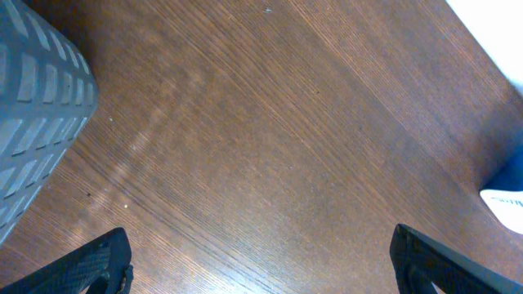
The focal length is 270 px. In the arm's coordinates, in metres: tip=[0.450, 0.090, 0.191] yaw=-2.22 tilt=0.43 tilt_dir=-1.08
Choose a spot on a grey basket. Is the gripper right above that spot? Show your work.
Grey basket: at (47, 84)
Spot straight below the gripper: (226, 165)
Error right in the picture ≈ -0.106 m
Error up in the picture ≈ 0.063 m
Picture right, in the arm's axes = (cos(yaw), sin(yaw)) = (cos(-2.22), sin(-2.22)) = (-0.605, -0.797)
Picture up, in the arm's axes = (-sin(yaw), cos(yaw)) = (0.797, -0.605)
Move = error right × picture right + error up × picture up = -0.106 × (-0.605, -0.797) + 0.063 × (0.797, -0.605) = (0.114, 0.046) m
Target = tip + move = (0.450, 0.090) + (0.114, 0.046) = (0.564, 0.136) m
Length of the move = √(0.114² + 0.046²) = 0.123 m
Lined up (within 0.02 m)? 0.123 ≥ 0.02, so no
